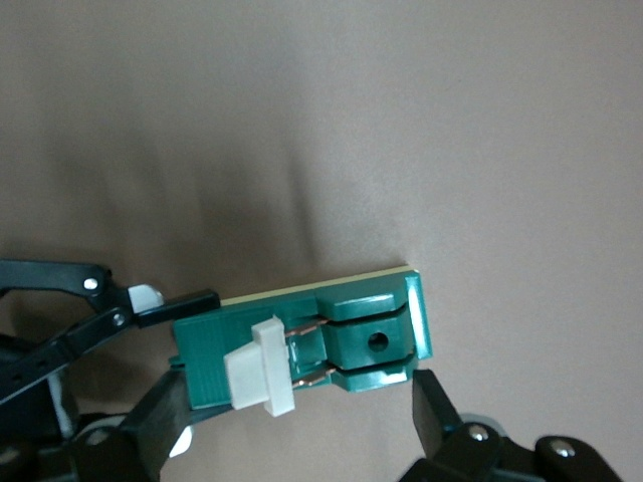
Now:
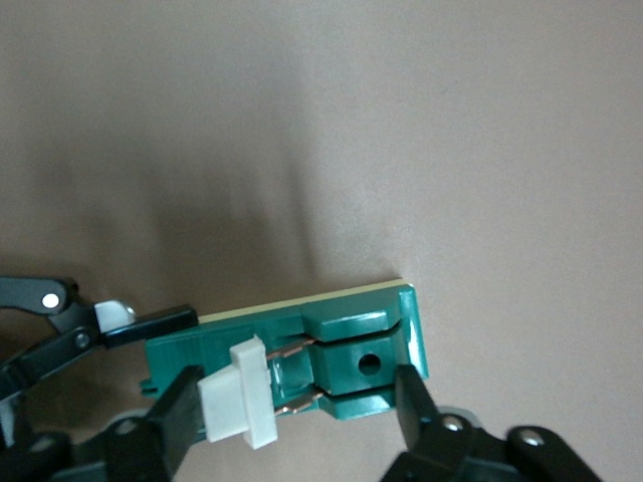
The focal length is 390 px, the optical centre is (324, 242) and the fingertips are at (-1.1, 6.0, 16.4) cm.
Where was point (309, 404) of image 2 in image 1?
[323, 378]
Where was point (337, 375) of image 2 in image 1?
[349, 351]
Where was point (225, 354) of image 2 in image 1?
[247, 333]
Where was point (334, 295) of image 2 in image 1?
[345, 280]
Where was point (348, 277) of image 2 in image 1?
[357, 264]
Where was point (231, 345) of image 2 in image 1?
[253, 324]
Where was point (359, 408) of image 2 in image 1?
[368, 381]
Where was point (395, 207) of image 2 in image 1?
[401, 198]
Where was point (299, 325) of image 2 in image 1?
[314, 307]
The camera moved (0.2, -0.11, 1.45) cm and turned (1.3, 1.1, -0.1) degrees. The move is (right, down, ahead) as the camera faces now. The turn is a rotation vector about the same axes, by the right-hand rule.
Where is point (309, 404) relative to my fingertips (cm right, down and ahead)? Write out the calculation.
In image 1: (323, 378)
Lens distortion: small
Corrected for the turn = (323, 378) rotated by (-1.3, -1.1, 0.1) degrees = (315, 388)
Disparity in y = 388 - 404 = -16 px
Pixels from centre = 388 - 242 = 146 px
Depth = (focal length * move down - pixels from centre * move ahead) / disparity = (390 * (-0.11) - 146 * 1.45) / (-16) = (-42.9 - 211.7) / (-16) = -254.6 / (-16) = 15.9 cm
Right of the camera = (x - centre x) * depth / focal length = (309 - 324) * 15.9 / 390 = -0.6 cm
Down from the camera = (y - centre y) * depth / focal length = (404 - 242) * 15.9 / 390 = 6.6 cm
Offset = (right, down, depth) - fingertips = (-0.6, 6.6, 15.9) - (-1.1, 6.0, 16.4) = (0.5, 0.6, -0.5) cm
Between the fingers? yes
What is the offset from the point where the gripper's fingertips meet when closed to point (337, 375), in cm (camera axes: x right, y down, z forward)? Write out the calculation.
In image 1: (349, 351)
Lens distortion: small
Corrected for the turn = (349, 351) rotated by (-1.3, -1.1, 0.1) degrees = (341, 361)
Disparity in y = 361 - 375 = -14 px
Pixels from centre = 361 - 242 = 119 px
Depth = (focal length * move down - pixels from centre * move ahead) / disparity = (390 * (-0.11) - 119 * 1.45) / (-14) = (-42.9 - 172.55) / (-14) = -215.45 / (-14) = 15.4 cm
Right of the camera = (x - centre x) * depth / focal length = (337 - 324) * 15.4 / 390 = 0.5 cm
Down from the camera = (y - centre y) * depth / focal length = (375 - 242) * 15.4 / 390 = 5.3 cm
Offset = (right, down, depth) - fingertips = (0.5, 5.3, 15.4) - (-1.1, 6.0, 16.4) = (1.6, -0.7, -1.0) cm
Between the fingers? yes
